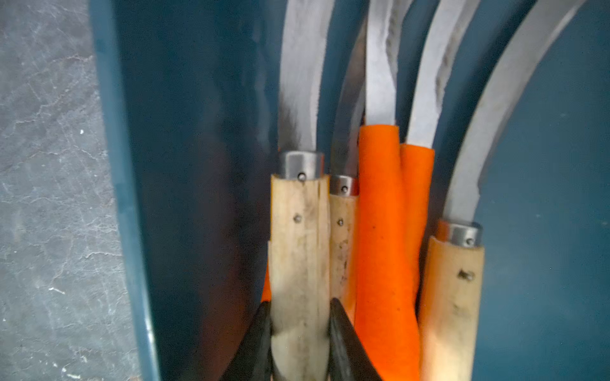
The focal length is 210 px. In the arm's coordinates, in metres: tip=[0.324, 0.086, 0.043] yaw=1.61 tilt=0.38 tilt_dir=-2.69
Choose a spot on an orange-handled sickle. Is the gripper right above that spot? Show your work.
Orange-handled sickle: pixel (416, 156)
Where the gripper would land: (301, 312)
Error right in the picture ≈ 0.048 m
Error up in the picture ≈ 0.064 m
Picture right, in the arm's axes = (cos(yaw), sin(yaw)) = (cos(1.61), sin(1.61)) = (-0.039, 0.999)
Picture up, in the arm's axes = (-sin(yaw), cos(yaw)) = (-0.999, -0.039)
Move = error right × picture right + error up × picture up = 0.048 × (-0.039, 0.999) + 0.064 × (-0.999, -0.039) = (-0.066, 0.045) m
Goal = tip + move = (0.324, 0.086) + (-0.066, 0.045) = (0.258, 0.131) m
Length of the move = √((-0.066)² + 0.045²) = 0.080 m
Lined up (within 0.02 m)? 0.080 ≥ 0.02, so no
